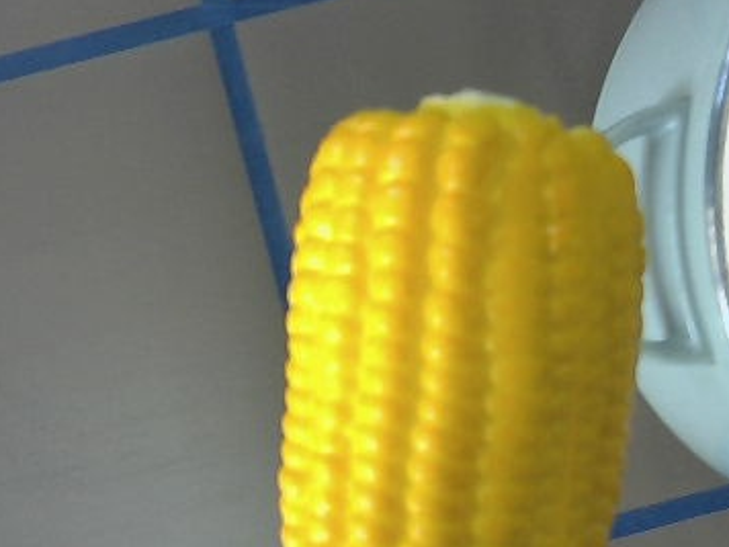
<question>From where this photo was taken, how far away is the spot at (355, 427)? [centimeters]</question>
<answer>Depth: 12.7 cm.</answer>
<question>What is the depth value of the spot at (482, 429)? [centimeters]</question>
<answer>The camera is 12.4 cm from the spot at (482, 429).</answer>
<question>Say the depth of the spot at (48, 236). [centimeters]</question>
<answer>Close to 38.3 cm.</answer>
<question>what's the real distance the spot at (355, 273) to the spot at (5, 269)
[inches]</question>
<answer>Just about 11.5 in.</answer>
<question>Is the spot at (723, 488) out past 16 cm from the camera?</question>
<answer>yes</answer>
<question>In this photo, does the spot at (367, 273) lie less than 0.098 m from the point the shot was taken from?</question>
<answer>no</answer>
